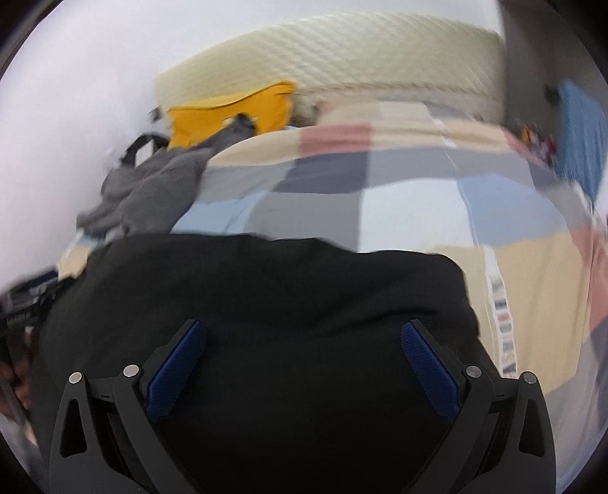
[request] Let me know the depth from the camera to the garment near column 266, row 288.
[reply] about 0.129 meters
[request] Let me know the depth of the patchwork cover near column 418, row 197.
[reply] about 0.352 meters
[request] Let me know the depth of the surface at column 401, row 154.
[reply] about 0.460 meters
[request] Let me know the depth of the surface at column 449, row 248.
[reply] about 0.275 meters
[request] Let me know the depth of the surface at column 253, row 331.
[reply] about 0.117 meters
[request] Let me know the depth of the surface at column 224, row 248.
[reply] about 0.148 meters
